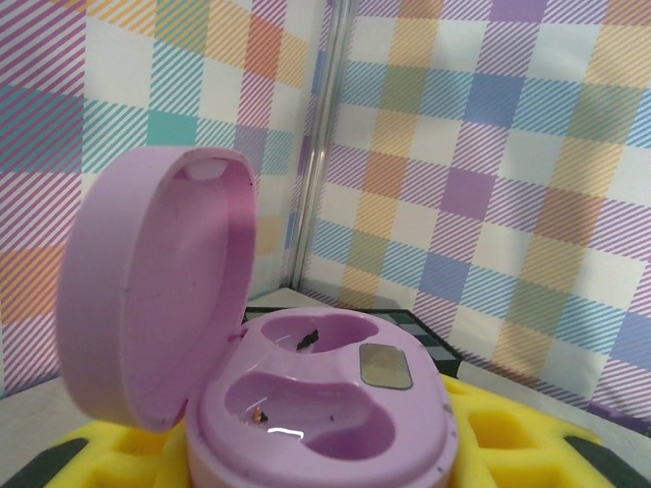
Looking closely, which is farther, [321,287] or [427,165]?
[321,287]

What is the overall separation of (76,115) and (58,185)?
8.4 centimetres

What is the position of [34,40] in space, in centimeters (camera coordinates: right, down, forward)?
(-29.1, -20.9, 40.3)

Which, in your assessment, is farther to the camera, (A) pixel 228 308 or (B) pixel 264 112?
(B) pixel 264 112

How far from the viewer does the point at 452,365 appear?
0.652 m

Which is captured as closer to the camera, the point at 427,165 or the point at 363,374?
the point at 363,374

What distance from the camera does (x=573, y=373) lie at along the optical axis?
0.723 metres

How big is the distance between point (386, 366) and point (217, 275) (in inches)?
1.65

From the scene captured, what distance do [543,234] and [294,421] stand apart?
77.6 cm

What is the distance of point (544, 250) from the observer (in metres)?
0.723

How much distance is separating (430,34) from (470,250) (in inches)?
16.87

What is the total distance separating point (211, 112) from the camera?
63.0 cm

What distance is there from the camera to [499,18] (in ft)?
2.318

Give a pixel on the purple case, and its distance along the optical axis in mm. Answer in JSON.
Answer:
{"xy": [316, 408], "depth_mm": 64}

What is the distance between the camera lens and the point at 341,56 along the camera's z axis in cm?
85.4

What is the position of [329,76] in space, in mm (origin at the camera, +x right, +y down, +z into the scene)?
(20, -363, 856)

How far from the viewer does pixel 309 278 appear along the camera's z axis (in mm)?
984

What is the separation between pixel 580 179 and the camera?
2.234 ft
